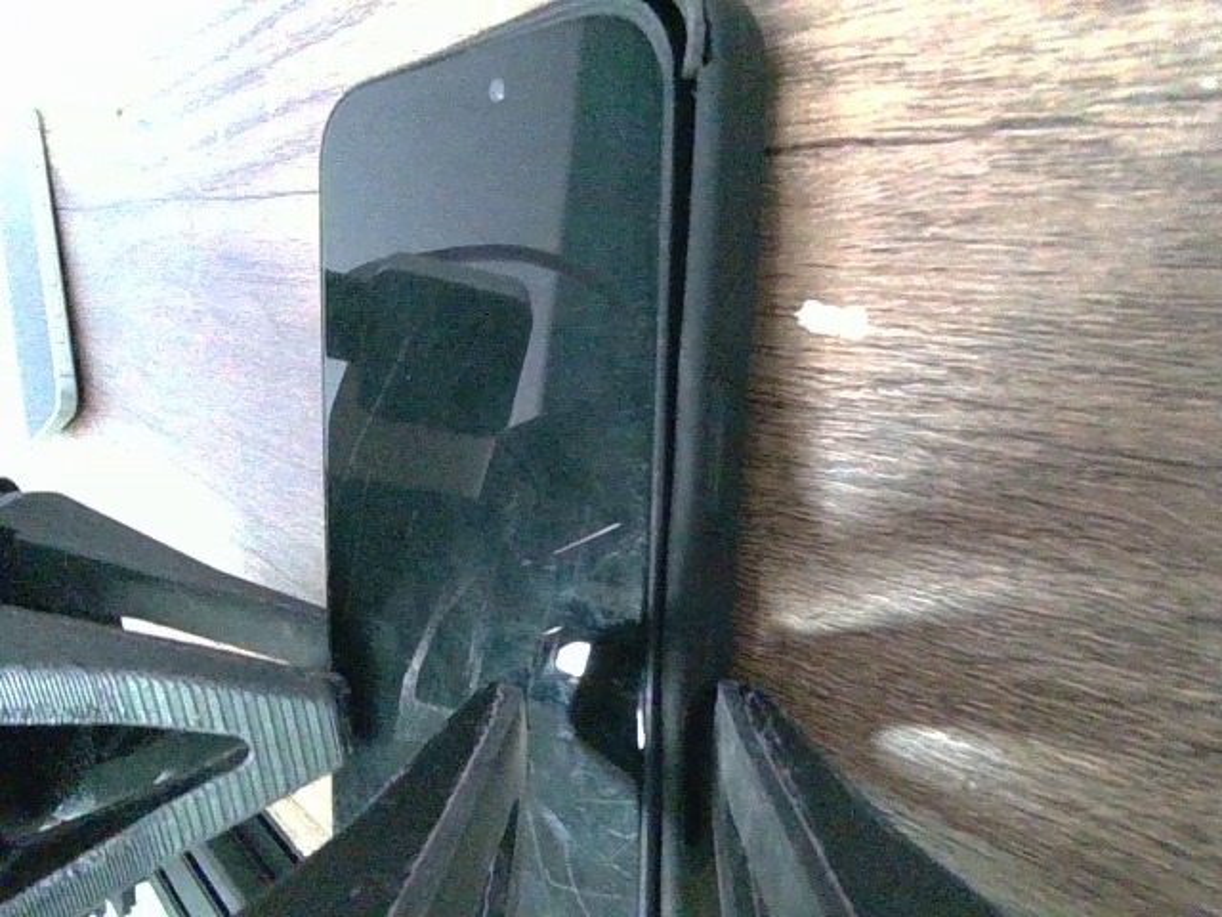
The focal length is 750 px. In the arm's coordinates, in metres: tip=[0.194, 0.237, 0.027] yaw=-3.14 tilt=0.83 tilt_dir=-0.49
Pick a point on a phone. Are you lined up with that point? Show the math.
Phone: at (541, 191)
Spot straight below the gripper: (619, 727)
Error right in the image ≈ -0.008 m
Error up in the image ≈ 0.067 m
Image right, in the arm's axes = (cos(yaw), sin(yaw)) = (cos(-3.14), sin(-3.14)) = (-1.000, -0.002)
Image up, in the arm's axes = (-sin(yaw), cos(yaw)) = (0.002, -1.000)
Move = error right * image right + error up * image up = -0.008 * (-1.000, -0.002) + 0.067 * (0.002, -1.000) = (0.008, -0.067) m
Target = tip + move = (0.194, 0.237) + (0.008, -0.067) = (0.202, 0.170) m
Length of the move = sqrt(0.008^2 + (-0.067)^2) = 0.067 m
Lined up (within 0.02 m)? 0.067 >= 0.02, so no
